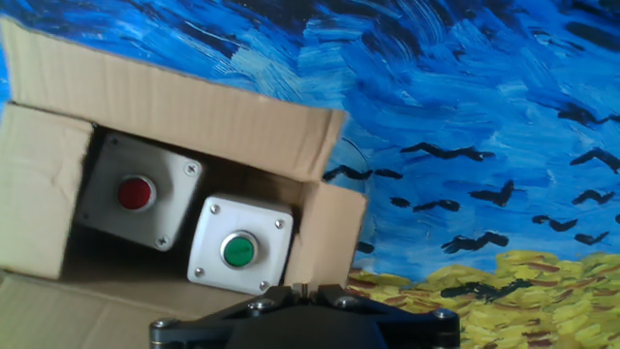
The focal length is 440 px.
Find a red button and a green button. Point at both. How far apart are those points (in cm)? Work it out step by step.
Red button: pixel (137, 194), depth ~ 32.3 cm
Green button: pixel (239, 247), depth ~ 33.6 cm
Offset in the image plane ~ 8.4 cm
Depth offset = 33.6 - 32.3 = 1.3 cm
Total distance = sqrt(offset in the image plane**2 + depth offset**2) = sqrt(8.4**2 + 1.3**2) = 8.5 cm
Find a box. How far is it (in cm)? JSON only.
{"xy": [84, 291], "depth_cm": 28.0}
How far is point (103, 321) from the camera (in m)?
0.268
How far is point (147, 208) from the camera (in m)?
0.328
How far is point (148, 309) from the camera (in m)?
0.281
